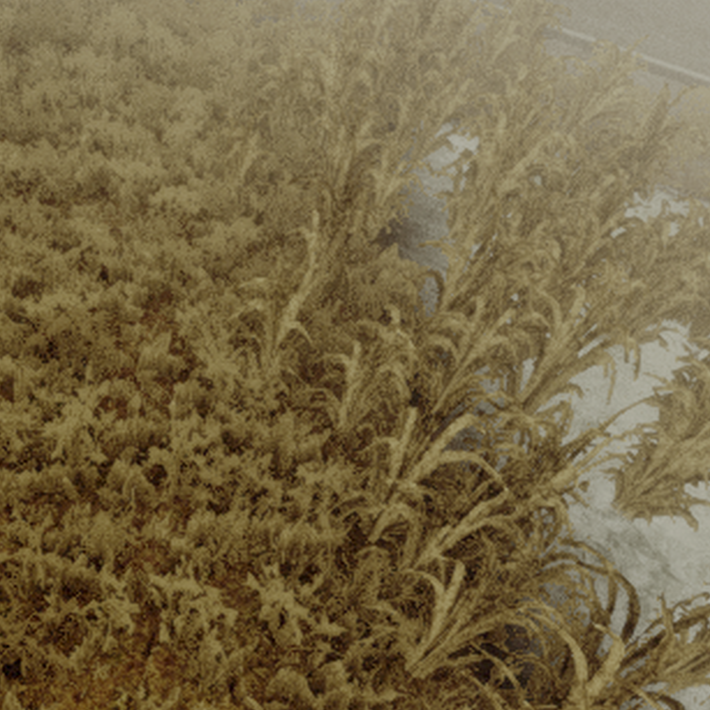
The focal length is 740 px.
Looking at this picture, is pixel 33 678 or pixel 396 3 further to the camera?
pixel 396 3

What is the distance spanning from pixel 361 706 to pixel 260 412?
6.99 ft

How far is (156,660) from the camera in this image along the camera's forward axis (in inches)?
186

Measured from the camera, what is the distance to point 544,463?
4875 mm

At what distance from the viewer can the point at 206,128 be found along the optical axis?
872 centimetres

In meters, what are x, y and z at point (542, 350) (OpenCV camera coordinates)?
(1.53, -0.06, 6.44)

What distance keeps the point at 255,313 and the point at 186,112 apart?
3.44 m

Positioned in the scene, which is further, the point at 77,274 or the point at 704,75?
the point at 704,75

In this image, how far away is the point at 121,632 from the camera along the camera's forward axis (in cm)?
478

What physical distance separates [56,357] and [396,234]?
163 inches

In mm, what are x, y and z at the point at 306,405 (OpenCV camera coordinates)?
(-459, 430, 6447)

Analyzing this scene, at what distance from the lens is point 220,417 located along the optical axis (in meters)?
5.99

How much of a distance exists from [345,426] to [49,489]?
240cm

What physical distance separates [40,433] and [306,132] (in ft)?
17.8

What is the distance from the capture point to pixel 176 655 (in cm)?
478

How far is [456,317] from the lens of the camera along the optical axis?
611 cm

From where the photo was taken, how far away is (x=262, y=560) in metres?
5.19

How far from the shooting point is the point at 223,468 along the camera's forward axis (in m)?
5.22

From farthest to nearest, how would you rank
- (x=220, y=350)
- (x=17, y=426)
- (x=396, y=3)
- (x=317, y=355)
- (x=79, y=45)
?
(x=396, y=3)
(x=79, y=45)
(x=317, y=355)
(x=220, y=350)
(x=17, y=426)

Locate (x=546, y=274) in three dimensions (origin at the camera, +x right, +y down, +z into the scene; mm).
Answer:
(1554, -690, 6329)

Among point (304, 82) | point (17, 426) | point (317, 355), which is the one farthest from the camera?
point (304, 82)

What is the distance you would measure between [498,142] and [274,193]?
8.00 ft

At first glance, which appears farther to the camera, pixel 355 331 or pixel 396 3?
pixel 396 3
